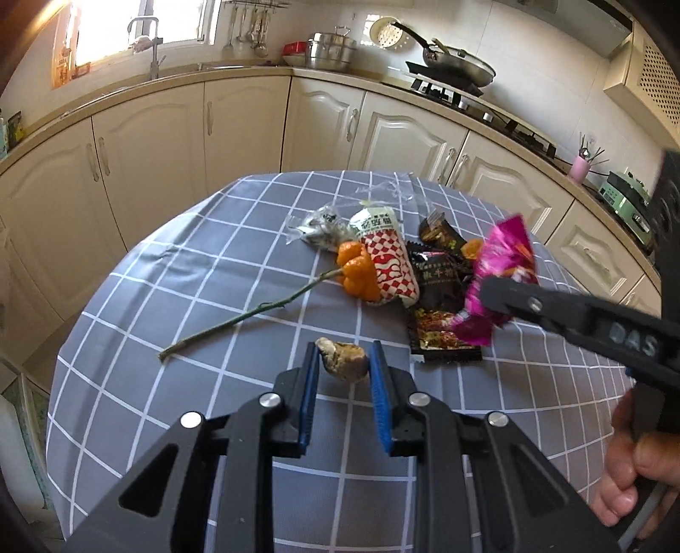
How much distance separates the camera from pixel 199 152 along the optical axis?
820 mm

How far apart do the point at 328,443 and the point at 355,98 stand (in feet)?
3.459

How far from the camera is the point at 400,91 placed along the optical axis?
2.304 ft

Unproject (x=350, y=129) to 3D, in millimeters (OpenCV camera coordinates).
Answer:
(34, -616, 910)

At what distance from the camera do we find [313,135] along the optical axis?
40.45 inches

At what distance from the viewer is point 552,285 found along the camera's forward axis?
233 mm

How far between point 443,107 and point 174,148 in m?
0.942

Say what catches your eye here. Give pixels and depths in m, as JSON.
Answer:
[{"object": "grey checked tablecloth", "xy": [213, 264], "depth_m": 0.164}, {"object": "red-and-white packet", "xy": [383, 260], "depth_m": 0.167}, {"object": "long stem", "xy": [264, 307], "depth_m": 0.148}, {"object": "small brown food scrap", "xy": [343, 360], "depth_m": 0.114}]

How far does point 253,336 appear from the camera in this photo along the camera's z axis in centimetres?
13.7

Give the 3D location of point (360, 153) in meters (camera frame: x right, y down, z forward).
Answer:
(0.074, -0.522, 0.951)

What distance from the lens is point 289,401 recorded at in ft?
0.264

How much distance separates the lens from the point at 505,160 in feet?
2.067

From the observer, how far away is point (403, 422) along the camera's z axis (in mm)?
70

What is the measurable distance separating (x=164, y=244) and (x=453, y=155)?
85.8cm

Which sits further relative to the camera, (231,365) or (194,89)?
(194,89)

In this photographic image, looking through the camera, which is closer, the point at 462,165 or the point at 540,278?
the point at 540,278

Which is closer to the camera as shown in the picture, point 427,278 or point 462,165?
point 427,278

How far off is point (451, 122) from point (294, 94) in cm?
71.6
